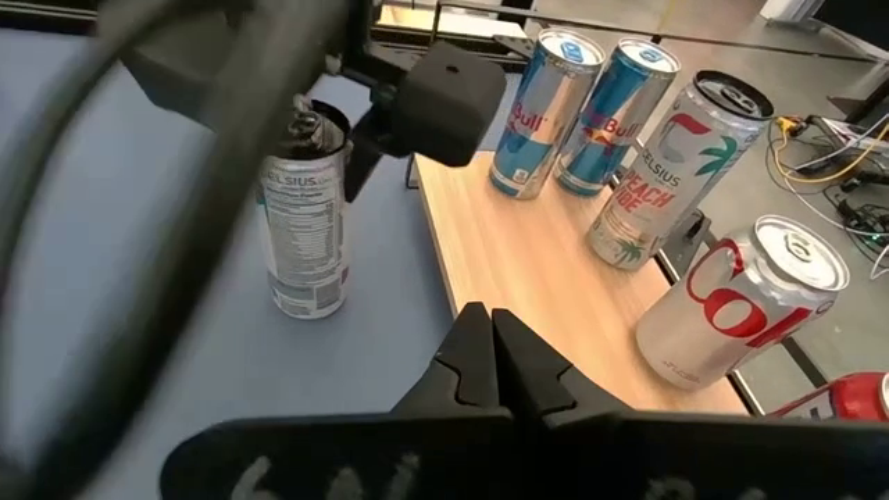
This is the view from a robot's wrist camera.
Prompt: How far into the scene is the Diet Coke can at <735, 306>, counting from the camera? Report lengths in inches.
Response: ~10.1 inches.

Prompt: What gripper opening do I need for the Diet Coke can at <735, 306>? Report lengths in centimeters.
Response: ~6.4 centimeters.

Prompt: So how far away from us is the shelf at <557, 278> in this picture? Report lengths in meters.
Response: ~0.370 meters.

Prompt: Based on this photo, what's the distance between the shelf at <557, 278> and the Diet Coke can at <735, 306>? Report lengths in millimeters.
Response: ~136 millimeters.

